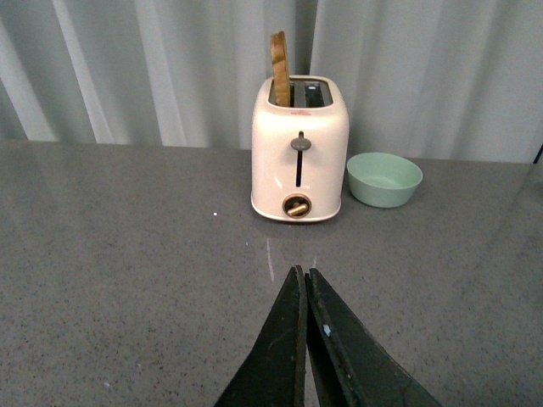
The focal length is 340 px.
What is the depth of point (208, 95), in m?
0.673
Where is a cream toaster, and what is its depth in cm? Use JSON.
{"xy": [299, 152], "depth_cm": 41.9}
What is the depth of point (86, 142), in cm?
76.0
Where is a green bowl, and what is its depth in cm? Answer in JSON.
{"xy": [383, 180], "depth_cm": 60.5}
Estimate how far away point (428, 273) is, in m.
0.420
